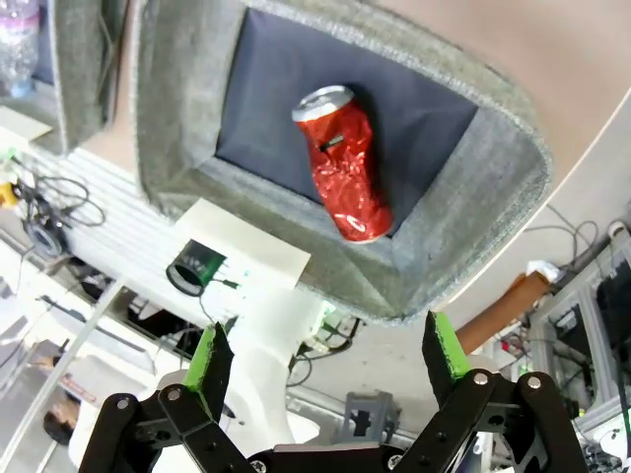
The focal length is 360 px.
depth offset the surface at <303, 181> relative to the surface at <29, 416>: -20.9 cm
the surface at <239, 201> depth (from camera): 36.7 cm
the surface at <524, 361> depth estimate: 138.6 cm
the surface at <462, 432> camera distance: 7.8 cm
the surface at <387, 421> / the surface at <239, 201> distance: 258.0 cm
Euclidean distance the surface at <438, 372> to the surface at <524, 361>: 164.0 cm
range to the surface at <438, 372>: 11.4 cm
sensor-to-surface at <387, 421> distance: 245.1 cm
